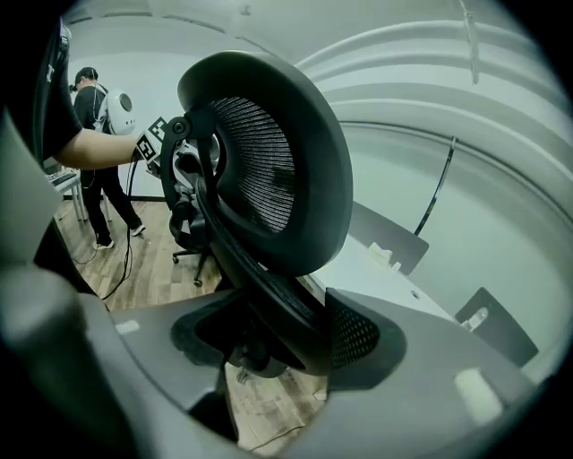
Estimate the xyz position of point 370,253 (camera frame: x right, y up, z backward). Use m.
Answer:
(0.529, -0.177, -0.780)

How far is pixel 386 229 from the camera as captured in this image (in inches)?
29.68

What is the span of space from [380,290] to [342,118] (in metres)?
1.586

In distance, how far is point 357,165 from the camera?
3.752 ft

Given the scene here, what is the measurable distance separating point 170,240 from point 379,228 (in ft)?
6.581

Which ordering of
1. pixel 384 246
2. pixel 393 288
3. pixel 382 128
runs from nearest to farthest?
pixel 393 288
pixel 384 246
pixel 382 128

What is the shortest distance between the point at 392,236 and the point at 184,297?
60.95 inches

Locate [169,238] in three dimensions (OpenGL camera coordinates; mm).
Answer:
(-1381, -145, -1291)

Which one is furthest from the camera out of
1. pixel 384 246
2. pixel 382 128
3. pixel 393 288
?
pixel 382 128

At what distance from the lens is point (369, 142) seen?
1031 millimetres

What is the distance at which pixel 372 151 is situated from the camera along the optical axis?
1019 millimetres

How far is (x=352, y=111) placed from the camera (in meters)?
0.981

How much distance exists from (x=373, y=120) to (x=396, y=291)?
1.364 m

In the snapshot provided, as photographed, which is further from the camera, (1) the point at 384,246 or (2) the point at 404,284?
(1) the point at 384,246

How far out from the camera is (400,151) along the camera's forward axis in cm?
82.4

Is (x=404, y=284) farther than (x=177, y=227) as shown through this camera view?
No

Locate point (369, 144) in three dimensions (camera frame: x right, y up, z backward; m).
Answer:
(0.755, 0.746, -1.031)

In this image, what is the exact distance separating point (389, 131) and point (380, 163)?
31.4 centimetres

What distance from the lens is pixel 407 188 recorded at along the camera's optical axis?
82.3 centimetres

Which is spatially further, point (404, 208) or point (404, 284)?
point (404, 208)

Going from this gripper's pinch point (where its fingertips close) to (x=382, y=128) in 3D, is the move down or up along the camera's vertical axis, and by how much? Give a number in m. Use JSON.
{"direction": "up", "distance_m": 0.914}

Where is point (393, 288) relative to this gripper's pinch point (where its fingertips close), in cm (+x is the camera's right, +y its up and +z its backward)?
(53.3, -25.8, -43.0)

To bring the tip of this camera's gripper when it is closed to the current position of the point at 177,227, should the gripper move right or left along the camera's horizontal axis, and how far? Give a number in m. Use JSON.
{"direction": "left", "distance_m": 0.813}

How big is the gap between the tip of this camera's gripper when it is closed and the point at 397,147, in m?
1.362

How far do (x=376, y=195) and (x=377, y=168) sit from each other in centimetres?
24.7

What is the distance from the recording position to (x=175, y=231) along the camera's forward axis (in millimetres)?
851

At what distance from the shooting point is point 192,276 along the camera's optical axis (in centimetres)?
102.1
